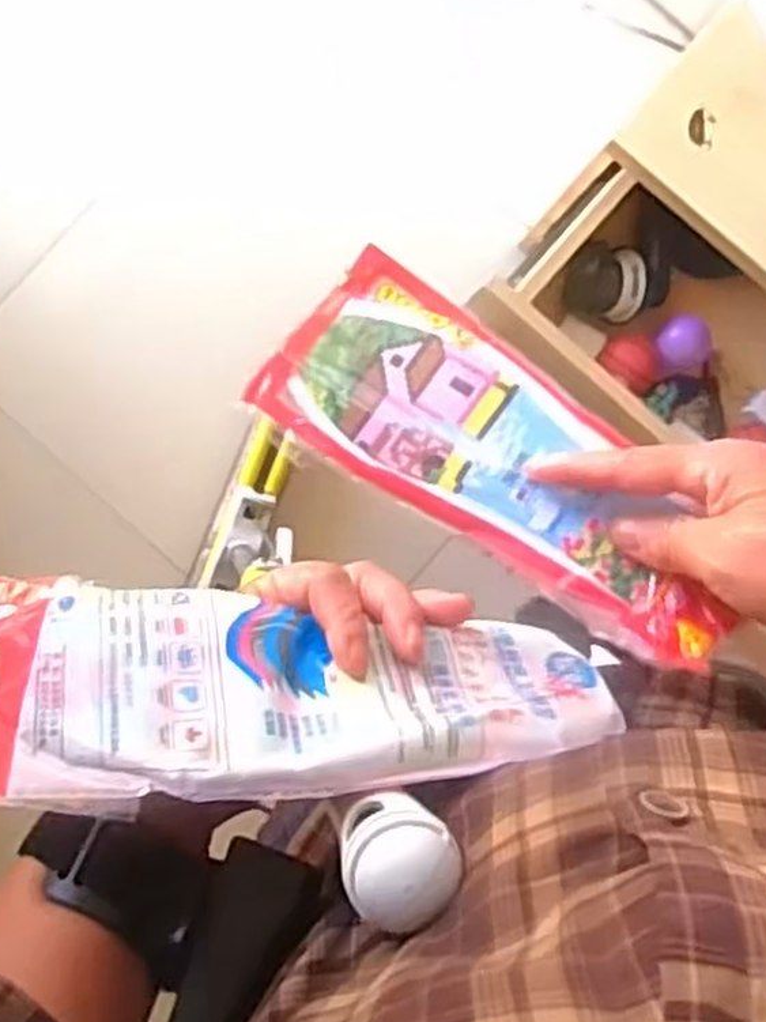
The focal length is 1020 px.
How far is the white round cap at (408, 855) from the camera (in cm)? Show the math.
Opposite edges: (400, 792), (400, 936)
Actual size ≈ 4.3 cm
Apparent size = 936 − 792 = 144 px
Distance from the camera = focal length × actual size / apparent size = 1020 × 4.3 / 144 = 30.5 cm
